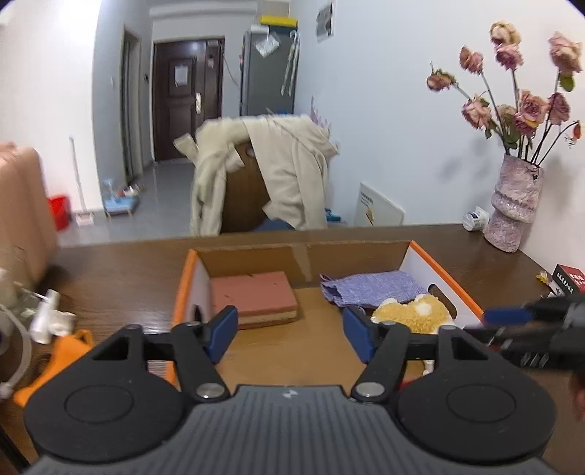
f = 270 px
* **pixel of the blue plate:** Not in this picture
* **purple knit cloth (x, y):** x=369, y=289
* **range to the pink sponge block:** 0.3 meters
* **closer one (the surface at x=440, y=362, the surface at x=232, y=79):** The surface at x=440, y=362
